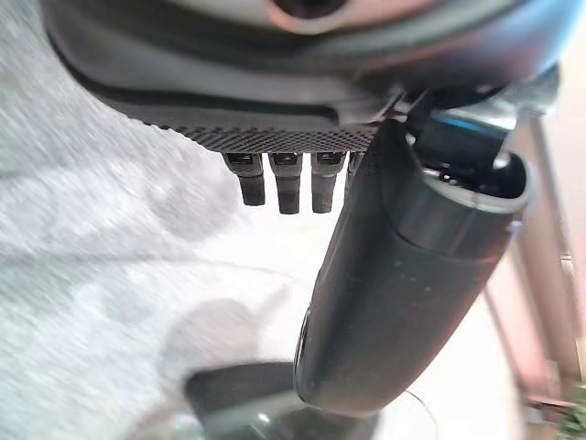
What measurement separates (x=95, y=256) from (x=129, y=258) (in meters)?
0.044

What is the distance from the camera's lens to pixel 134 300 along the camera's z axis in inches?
17.49

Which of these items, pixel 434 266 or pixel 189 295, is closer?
pixel 434 266

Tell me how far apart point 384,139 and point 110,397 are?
53.6 centimetres

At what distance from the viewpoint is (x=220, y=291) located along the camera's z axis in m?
0.552

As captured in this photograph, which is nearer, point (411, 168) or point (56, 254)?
point (411, 168)

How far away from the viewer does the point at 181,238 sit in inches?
20.15

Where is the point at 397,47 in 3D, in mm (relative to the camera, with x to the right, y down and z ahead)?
(14, -28, 43)

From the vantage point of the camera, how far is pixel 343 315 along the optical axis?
0.203 ft

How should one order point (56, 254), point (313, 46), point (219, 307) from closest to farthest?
point (313, 46) < point (56, 254) < point (219, 307)

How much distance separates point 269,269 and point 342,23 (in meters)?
0.623

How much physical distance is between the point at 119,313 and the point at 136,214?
158 millimetres

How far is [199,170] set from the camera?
0.555 m

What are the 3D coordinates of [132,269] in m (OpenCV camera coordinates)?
(-0.279, 0.059, 0.449)

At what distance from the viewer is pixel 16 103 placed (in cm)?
37.8

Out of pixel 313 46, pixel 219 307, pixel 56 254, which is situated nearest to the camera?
pixel 313 46

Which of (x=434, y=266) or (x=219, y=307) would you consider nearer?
(x=434, y=266)

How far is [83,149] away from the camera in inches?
16.77

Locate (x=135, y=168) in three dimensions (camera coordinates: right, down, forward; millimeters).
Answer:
(-288, -108, 473)

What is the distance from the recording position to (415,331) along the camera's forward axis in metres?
0.058

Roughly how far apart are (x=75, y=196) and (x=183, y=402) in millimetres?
374

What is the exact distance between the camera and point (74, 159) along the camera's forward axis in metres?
0.417

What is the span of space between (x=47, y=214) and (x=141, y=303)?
0.595ft
